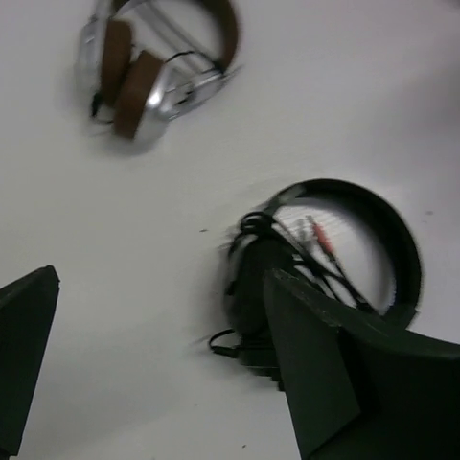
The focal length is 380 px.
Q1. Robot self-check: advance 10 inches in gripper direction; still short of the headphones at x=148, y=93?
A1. no

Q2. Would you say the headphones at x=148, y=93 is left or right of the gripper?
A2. left

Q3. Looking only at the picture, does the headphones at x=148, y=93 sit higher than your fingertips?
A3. yes

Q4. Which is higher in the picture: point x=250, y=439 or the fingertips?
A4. the fingertips

